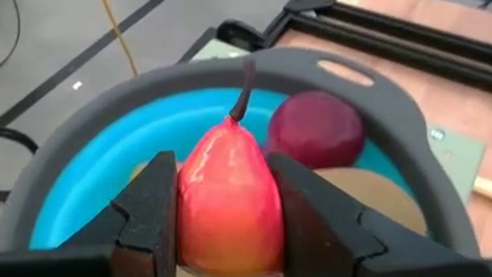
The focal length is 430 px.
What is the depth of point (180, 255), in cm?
9.1
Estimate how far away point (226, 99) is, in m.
0.260
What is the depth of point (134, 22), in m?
2.151
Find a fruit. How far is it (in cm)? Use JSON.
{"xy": [230, 222], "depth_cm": 8.8}
